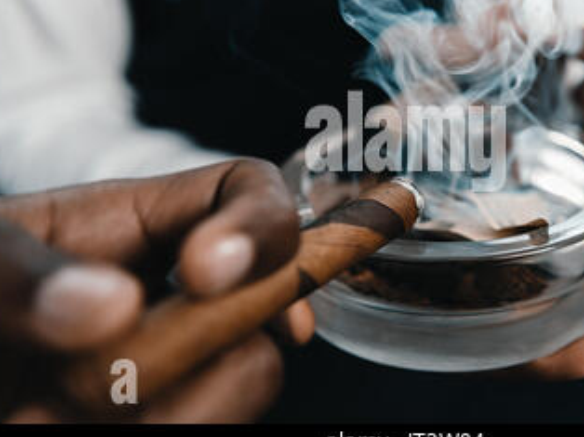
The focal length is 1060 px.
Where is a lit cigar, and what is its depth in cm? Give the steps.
Location: (246, 305)
Edge pixels: (75, 398), (421, 198)
Size in the image = √((421 − 75)² + (398 − 198)²) = 400 px
True size ≈ 10.4 cm
Distance from the camera = focal length × true size ÷ size in the image = 1060 × 10.4 ÷ 400 = 27.6 cm
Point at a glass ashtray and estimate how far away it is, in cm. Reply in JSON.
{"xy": [491, 276], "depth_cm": 33.2}
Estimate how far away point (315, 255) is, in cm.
29.6
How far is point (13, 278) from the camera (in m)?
0.256
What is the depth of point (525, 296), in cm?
33.9
